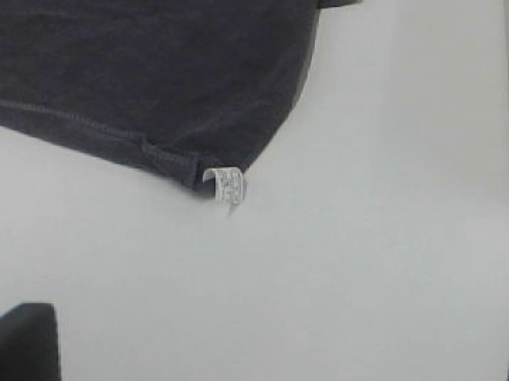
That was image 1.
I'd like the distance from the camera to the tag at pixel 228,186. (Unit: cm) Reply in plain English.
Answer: The depth is 43.8 cm.
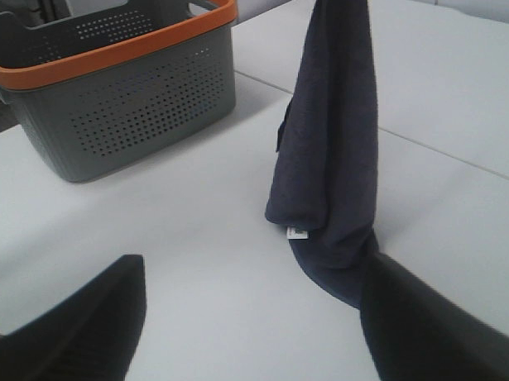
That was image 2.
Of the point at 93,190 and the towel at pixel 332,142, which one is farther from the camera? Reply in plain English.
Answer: It would be the point at 93,190.
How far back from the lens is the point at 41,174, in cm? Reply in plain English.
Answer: About 56.9 cm.
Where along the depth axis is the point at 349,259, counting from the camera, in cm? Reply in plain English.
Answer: The camera is 43.5 cm from the point at 349,259.
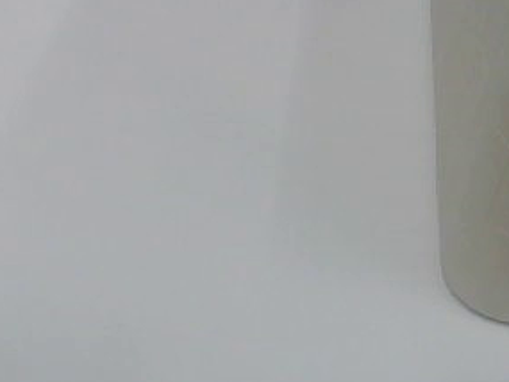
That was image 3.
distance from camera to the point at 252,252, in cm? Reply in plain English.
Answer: Estimated at 45.7 cm.
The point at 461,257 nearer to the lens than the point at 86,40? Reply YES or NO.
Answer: YES.
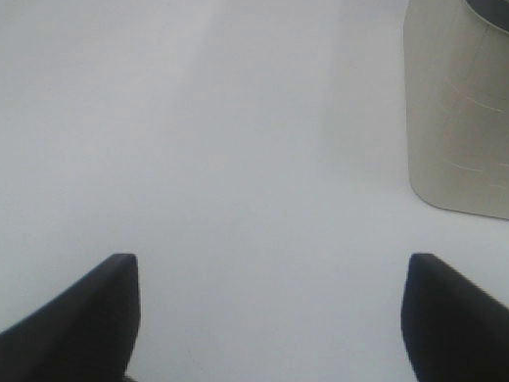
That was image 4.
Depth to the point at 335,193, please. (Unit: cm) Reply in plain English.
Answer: Roughly 44.0 cm.
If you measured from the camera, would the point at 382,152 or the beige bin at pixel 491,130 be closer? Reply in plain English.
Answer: The beige bin at pixel 491,130 is closer to the camera.
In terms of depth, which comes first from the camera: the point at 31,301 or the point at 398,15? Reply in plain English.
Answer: The point at 31,301 is closest.
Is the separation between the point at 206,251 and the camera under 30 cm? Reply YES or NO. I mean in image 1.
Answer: NO.
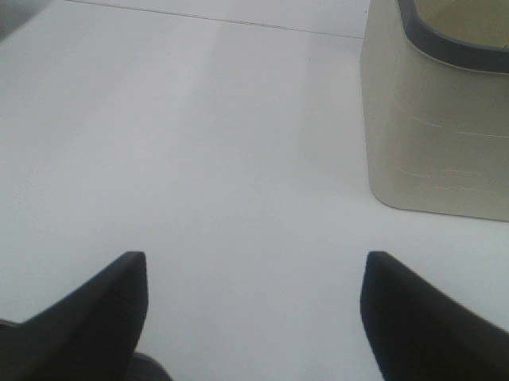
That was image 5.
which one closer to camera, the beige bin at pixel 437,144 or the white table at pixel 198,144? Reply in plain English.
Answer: The closer one is the beige bin.
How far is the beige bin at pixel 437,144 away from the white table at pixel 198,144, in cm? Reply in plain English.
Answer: Around 26.9 cm, point to point.
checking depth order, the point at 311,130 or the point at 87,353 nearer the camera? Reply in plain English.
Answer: Going with the point at 87,353.
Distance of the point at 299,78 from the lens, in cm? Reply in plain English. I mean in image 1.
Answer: Close to 51.1 cm.
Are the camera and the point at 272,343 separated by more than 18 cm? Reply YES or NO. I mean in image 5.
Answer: YES.
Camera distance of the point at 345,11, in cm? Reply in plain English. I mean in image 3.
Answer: Its depth is about 61.0 cm.
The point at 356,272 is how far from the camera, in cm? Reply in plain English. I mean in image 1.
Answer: The point at 356,272 sits about 40.7 cm away.
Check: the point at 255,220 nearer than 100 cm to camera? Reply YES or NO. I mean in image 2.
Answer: YES.
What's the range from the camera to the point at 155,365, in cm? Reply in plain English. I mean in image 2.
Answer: Depth: 38.9 cm.
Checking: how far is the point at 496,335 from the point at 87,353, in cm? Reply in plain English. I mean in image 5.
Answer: It comes to 7.9 cm.
